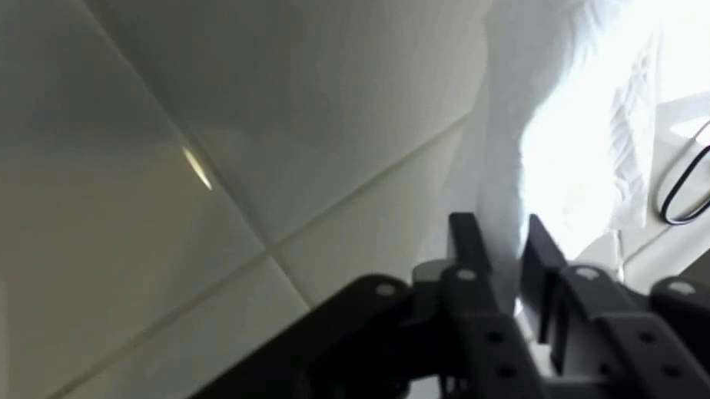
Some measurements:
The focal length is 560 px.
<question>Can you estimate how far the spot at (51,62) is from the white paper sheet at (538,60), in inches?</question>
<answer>Approx. 4.6 inches.</answer>
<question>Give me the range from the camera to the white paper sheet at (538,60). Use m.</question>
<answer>Approx. 0.138 meters.</answer>
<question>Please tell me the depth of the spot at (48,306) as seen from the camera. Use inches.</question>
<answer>Approx. 6.8 inches.</answer>
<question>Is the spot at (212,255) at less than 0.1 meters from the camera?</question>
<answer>Nope.</answer>
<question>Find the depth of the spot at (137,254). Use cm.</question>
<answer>Approx. 17.6 centimeters.</answer>
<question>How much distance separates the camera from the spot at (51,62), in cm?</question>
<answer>Approx. 13.9 centimeters.</answer>
